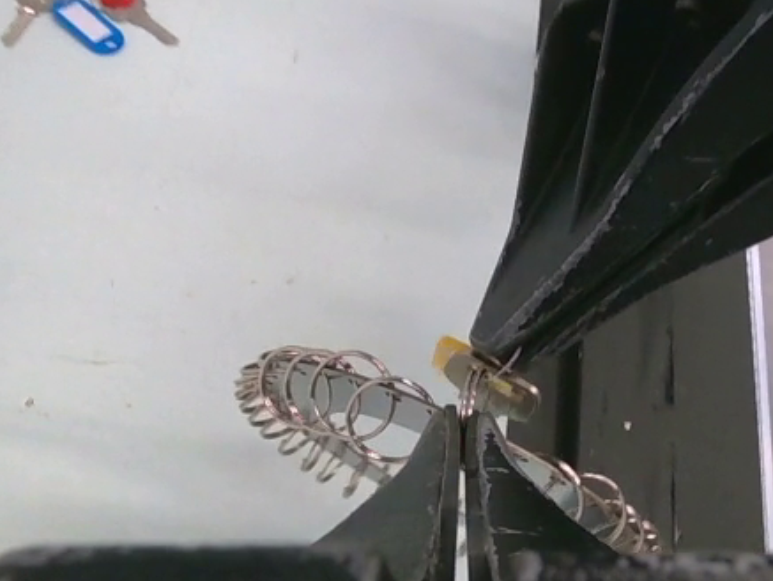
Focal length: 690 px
If the arm drove the camera straight at either of the blue-tagged key at [76, 13] or the yellow-tagged key at [512, 397] at the same speed, which would leave more time to stop before impact? the blue-tagged key
Turning the picture a quarter turn counterclockwise, is the blue-tagged key at [76, 13] then above or below the yellow-tagged key at [512, 397]? below
If every pixel's y is replaced by the image height minus y, which side of the yellow-tagged key at [512, 397] does the blue-tagged key at [76, 13] land on, left or right? left
